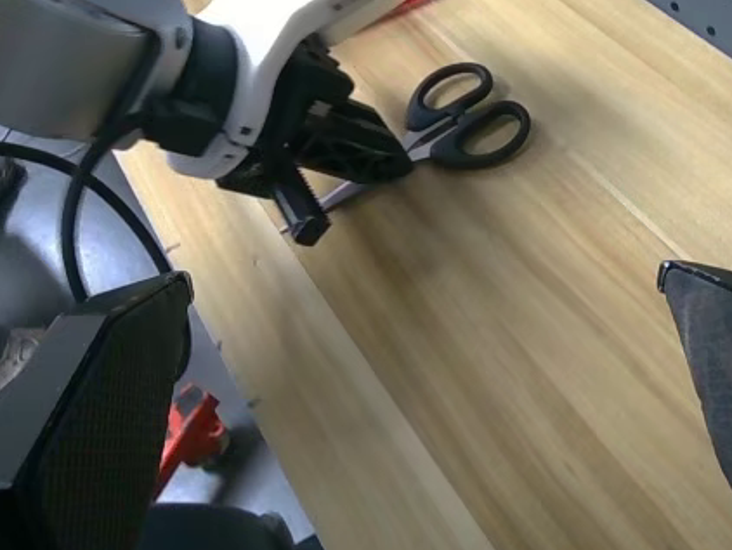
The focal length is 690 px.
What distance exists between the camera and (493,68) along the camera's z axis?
36.4cm

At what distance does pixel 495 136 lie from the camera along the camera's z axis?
13.49 inches

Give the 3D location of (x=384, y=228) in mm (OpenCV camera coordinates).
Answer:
(9, -23, 331)

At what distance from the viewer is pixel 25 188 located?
4.184ft

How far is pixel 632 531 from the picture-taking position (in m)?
0.250

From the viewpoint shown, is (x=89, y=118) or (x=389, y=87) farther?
(x=389, y=87)

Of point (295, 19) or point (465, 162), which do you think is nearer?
point (295, 19)

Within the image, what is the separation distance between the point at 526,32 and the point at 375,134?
0.132 meters

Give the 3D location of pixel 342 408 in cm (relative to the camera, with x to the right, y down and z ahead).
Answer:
(-1.0, 5.6, 29.3)

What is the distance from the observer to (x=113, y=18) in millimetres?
210

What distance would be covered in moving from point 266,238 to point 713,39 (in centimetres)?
24.8

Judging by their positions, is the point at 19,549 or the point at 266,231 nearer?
the point at 19,549

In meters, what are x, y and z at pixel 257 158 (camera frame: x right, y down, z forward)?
(-0.042, -0.046, 0.266)

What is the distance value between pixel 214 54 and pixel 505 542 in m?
0.206

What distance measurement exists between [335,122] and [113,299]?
0.675ft

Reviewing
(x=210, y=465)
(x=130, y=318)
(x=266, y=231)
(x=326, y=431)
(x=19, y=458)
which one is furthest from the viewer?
(x=210, y=465)

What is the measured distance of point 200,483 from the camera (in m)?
0.978

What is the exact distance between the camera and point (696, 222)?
0.976 ft

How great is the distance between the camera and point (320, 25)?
24.5 centimetres

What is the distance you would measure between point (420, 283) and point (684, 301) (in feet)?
0.701

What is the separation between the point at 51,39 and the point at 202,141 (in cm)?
6.4

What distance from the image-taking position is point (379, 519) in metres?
0.270

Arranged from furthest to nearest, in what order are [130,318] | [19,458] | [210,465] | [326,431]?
[210,465] > [326,431] > [130,318] > [19,458]
